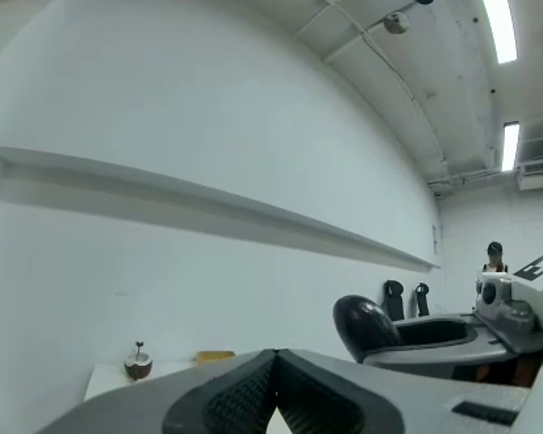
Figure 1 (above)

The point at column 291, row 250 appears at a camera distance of one hundred seventeen centimetres.
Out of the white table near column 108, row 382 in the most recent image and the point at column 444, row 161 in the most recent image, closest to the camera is the white table near column 108, row 382 in the most recent image.
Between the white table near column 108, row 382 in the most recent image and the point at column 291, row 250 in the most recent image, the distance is one hundred seven centimetres.
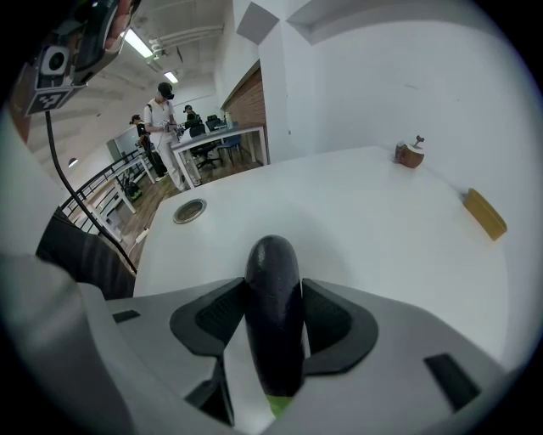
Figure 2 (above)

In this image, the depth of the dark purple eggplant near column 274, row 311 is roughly eight centimetres.
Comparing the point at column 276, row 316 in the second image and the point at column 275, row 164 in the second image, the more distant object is the point at column 275, row 164 in the second image.
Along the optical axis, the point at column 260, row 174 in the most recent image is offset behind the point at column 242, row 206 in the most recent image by eight centimetres.
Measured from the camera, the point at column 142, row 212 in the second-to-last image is seventy-six centimetres away.
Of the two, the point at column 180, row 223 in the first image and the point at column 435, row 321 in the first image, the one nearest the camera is the point at column 435, row 321 in the first image.
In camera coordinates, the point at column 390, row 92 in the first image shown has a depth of one hundred ninety-six centimetres.
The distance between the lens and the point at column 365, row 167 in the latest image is twenty-nine centimetres.
